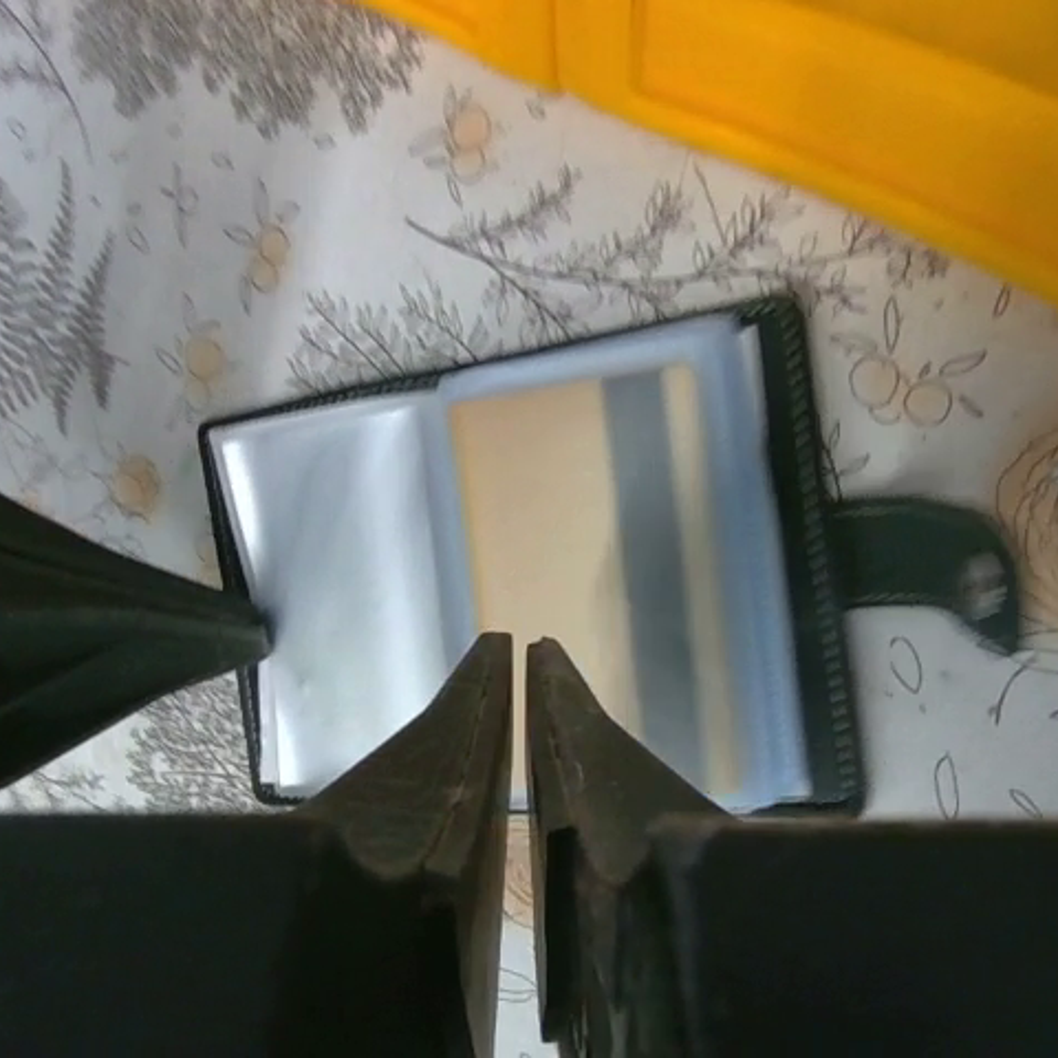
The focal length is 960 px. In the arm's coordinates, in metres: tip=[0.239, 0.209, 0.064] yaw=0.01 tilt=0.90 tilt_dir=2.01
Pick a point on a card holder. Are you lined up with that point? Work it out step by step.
Card holder: at (574, 494)
Spot straight below the gripper: (653, 603)
Offset right in the image ≈ -0.018 m
Offset up in the image ≈ 0.022 m
Image right, in the arm's axes = (cos(yaw), sin(yaw)) = (cos(0.01), sin(0.01)) = (1.000, 0.010)
Image up, in the arm's axes = (-sin(yaw), cos(yaw)) = (-0.010, 1.000)
Move = offset right × image right + offset up × image up = -0.018 × (1.000, 0.010) + 0.022 × (-0.010, 1.000) = (-0.018, 0.022) m
New position = tip + move = (0.239, 0.209) + (-0.018, 0.022) = (0.221, 0.231) m
Distance to move = √((-0.018)² + 0.022²) = 0.028 m
Lined up (within 0.02 m)? 0.028 ≥ 0.02, so no
